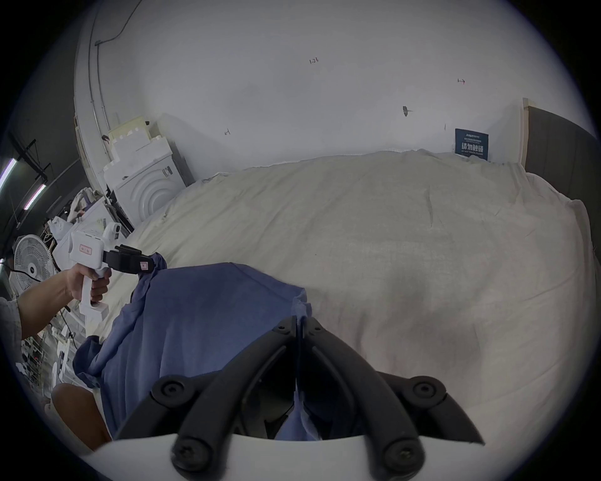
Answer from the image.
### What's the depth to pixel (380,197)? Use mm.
343mm

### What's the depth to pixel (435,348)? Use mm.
121mm

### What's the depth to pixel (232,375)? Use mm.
49mm

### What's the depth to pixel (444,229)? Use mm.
226mm

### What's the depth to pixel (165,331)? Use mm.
192mm

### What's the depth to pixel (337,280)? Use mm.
222mm

